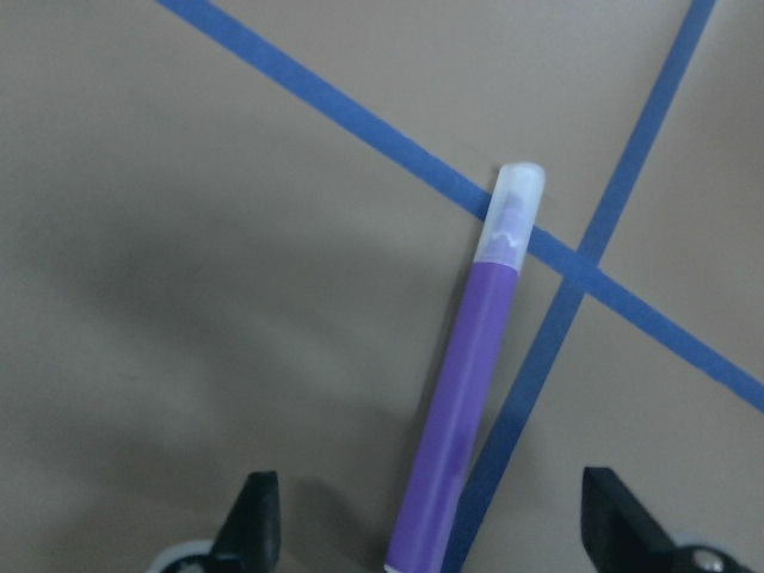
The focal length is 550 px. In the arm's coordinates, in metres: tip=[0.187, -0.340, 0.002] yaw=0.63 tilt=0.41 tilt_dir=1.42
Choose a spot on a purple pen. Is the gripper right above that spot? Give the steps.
Purple pen: at (464, 394)
Where the gripper would land: (424, 485)
Error right in the image ≈ 0.014 m
Error up in the image ≈ 0.026 m
Image right, in the arm's axes = (cos(yaw), sin(yaw)) = (cos(0.63), sin(0.63)) = (0.808, 0.589)
Image up, in the arm's axes = (-sin(yaw), cos(yaw)) = (-0.589, 0.808)
Move = error right × image right + error up × image up = 0.014 × (0.808, 0.589) + 0.026 × (-0.589, 0.808) = (-0.004, 0.029) m
New position = tip + move = (0.187, -0.340) + (-0.004, 0.029) = (0.183, -0.311) m
Length of the move = √((-0.004)² + 0.029²) = 0.029 m
Lined up (within 0.02 m)? 0.029 ≥ 0.02, so no
